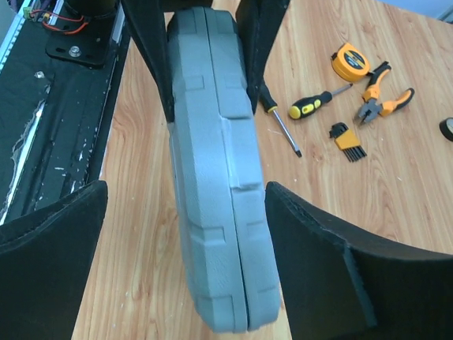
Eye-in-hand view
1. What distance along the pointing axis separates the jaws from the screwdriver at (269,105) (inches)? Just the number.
9.2
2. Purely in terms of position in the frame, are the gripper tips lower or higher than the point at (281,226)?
Higher.
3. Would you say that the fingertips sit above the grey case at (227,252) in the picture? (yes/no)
Yes.
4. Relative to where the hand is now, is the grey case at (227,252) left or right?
right
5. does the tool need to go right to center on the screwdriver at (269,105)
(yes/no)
Yes.
